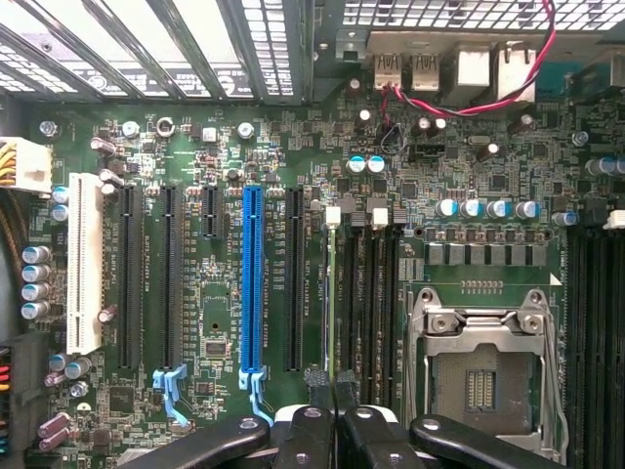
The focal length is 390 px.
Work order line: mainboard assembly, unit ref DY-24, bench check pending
Operator: Estimate the camera's range to the motherboard at x=214, y=127. (in centimeters)
Robot: 19.4 cm.
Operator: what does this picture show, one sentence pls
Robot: A black gripper is working over a green motherboard in an open computer case.
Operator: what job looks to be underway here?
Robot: Inserting or removing a memory module
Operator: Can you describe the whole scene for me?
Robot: A green motherboard sits inside a metal computer case, with a row of expansion slots on the left and an empty CPU socket on the lower right. A black gripper reaches in from the bottom edge, closed around a thin green board held edge-on by the memory slots. A red and black wire pair runs across the ports at the top.
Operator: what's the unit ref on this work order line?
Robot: The unit ref is DY-24.
